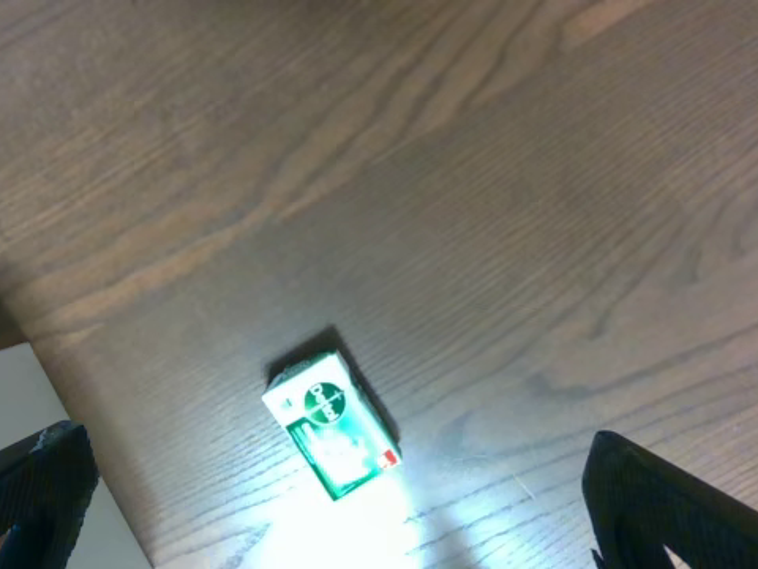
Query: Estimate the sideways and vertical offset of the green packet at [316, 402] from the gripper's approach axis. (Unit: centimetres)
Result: left by 1.1 cm; down by 13.5 cm
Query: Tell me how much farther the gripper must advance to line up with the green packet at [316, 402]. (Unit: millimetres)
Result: approximately 194 mm
